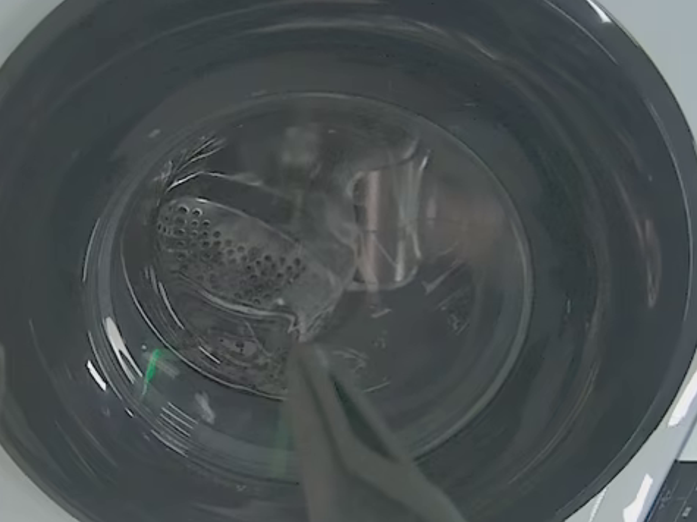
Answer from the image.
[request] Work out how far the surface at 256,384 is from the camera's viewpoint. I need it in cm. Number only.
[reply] 59.5
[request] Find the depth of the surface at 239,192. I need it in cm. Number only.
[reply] 51.6
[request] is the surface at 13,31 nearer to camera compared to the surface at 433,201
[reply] Yes
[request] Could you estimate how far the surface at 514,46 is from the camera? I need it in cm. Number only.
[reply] 42.1
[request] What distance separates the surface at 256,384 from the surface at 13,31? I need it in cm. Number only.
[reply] 32.8
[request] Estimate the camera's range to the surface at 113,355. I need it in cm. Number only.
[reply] 55.1
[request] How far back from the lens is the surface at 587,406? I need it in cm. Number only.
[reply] 53.0
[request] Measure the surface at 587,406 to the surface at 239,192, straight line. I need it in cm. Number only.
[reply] 27.2
